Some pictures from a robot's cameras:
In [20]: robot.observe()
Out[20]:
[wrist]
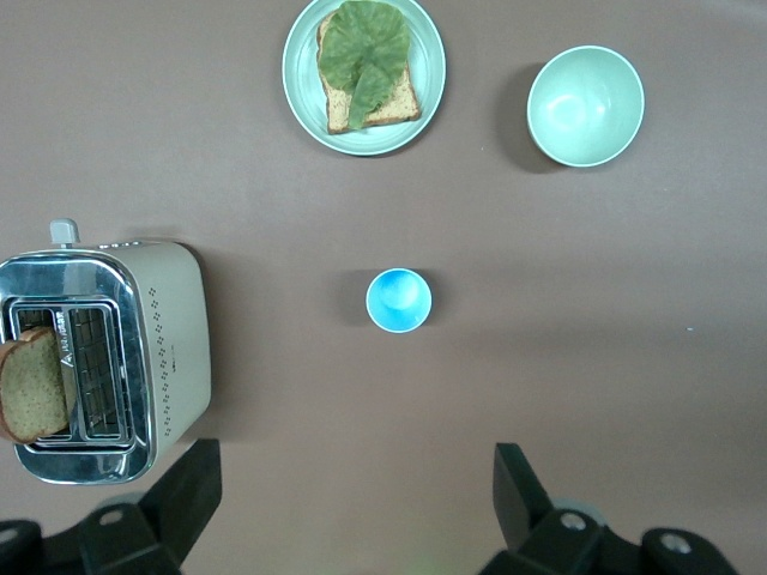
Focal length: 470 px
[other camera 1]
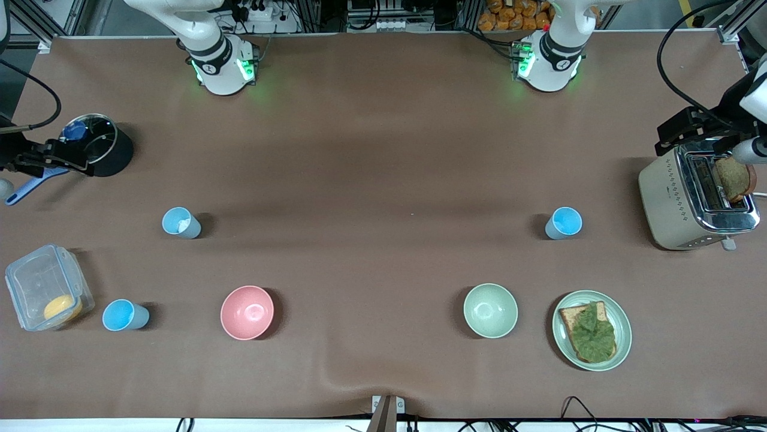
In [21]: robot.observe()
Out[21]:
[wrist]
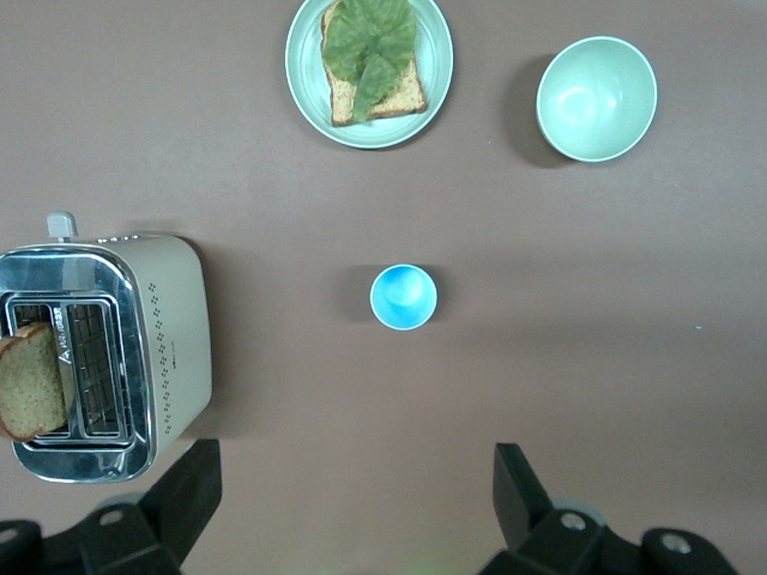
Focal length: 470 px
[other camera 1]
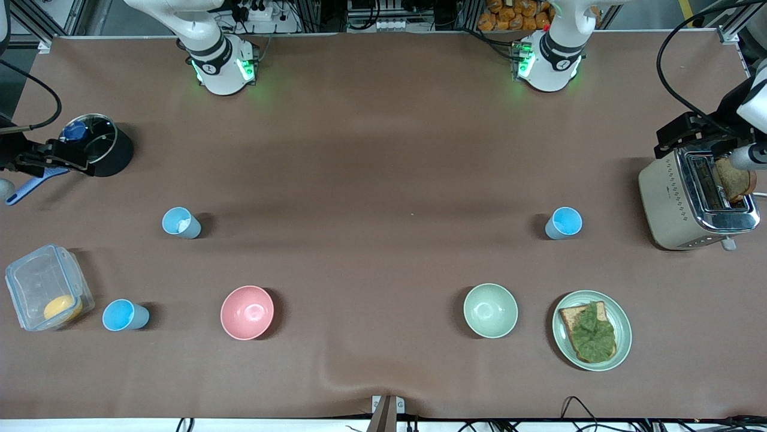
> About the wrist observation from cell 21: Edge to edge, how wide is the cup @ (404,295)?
85 millimeters
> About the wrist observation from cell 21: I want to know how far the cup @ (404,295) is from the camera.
617 millimeters
